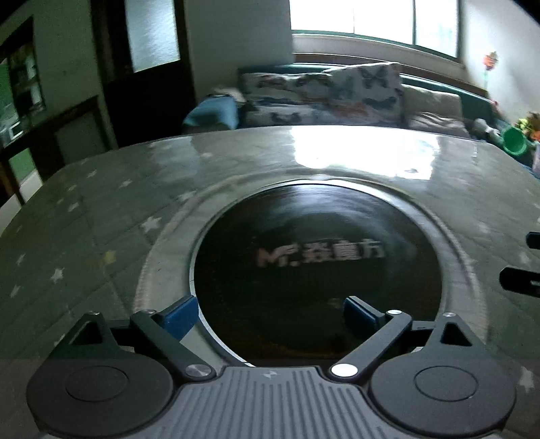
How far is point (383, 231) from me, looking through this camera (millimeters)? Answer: 222
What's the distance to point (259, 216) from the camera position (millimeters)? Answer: 253
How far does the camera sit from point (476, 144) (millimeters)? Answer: 431
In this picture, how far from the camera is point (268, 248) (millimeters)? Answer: 221
